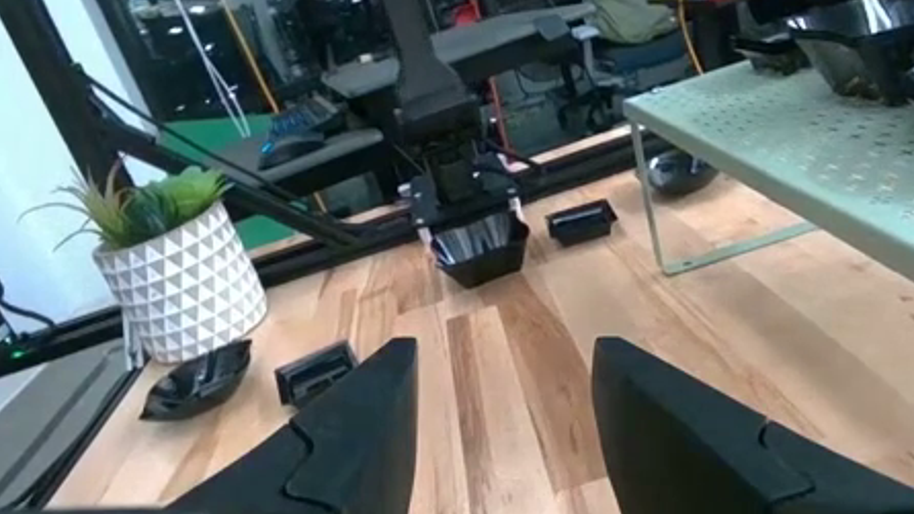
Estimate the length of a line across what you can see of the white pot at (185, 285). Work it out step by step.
Real size ≈ 12.6 cm
Edge pixels: (125, 313), (248, 258)
Apparent size = √((248 − 125)² + (313 − 258)²) = 135 px
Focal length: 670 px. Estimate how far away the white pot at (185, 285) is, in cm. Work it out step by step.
Depth = focal length × real size ÷ apparent size = 670 × 12.6 ÷ 135 = 62.5 cm
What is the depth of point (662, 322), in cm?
44.8
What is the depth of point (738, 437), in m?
0.070
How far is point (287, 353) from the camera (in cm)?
59.3
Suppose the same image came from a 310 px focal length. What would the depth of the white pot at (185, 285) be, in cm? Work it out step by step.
Depth = focal length × real size ÷ apparent size = 310 × 12.6 ÷ 135 = 28.9 cm
